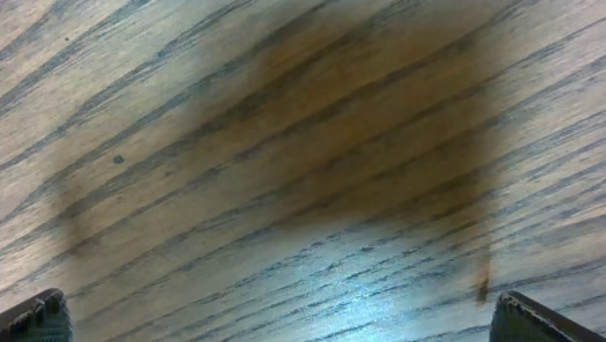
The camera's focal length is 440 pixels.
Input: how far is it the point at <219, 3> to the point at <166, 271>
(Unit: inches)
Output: 2.5 in
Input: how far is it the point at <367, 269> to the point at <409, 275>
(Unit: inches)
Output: 0.4 in
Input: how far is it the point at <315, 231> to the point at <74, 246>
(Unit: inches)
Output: 2.4 in
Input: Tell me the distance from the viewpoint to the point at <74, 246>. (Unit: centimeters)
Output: Its depth is about 10.7 cm.
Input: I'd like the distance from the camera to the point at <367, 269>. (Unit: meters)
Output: Maybe 0.105 m.
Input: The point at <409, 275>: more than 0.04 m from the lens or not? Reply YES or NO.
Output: YES
